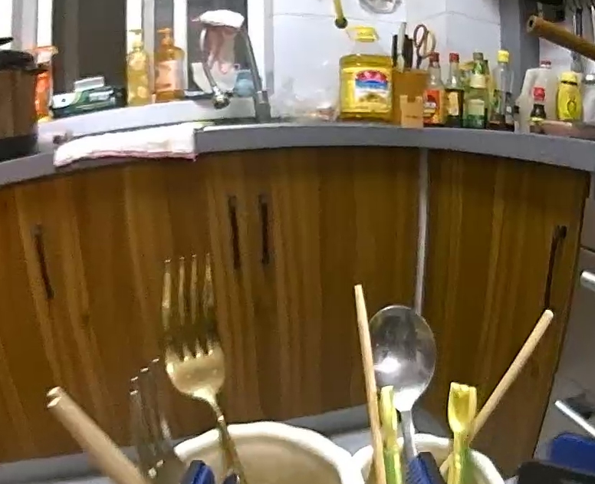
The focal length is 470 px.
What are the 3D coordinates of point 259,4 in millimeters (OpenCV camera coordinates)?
(-134, -839, 1501)

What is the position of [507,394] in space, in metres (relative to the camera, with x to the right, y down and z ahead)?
(0.397, 0.271, 0.790)

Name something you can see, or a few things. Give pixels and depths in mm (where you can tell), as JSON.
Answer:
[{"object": "silver fork", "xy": [152, 437]}, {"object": "wooden chopstick", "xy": [99, 445], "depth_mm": 128}, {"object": "gold fork", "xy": [195, 353], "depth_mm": 189}, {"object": "grey counter", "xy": [313, 138], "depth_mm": 950}]

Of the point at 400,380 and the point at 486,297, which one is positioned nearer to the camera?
the point at 400,380

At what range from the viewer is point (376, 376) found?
0.770ft

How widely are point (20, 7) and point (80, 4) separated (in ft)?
0.743

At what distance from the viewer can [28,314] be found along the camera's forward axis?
87.3 centimetres

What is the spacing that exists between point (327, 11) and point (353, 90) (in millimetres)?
336

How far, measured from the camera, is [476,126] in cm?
127.6

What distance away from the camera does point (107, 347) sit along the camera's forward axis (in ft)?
3.091

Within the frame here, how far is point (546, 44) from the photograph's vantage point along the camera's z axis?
4.124 feet

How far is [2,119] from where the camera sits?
0.898 meters

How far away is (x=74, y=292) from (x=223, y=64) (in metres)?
0.716

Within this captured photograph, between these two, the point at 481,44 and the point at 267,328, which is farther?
the point at 481,44

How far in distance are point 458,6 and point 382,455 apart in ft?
4.774

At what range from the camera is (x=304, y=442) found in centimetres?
17.9

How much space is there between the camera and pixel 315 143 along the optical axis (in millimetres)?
953

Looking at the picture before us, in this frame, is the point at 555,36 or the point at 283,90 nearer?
the point at 555,36
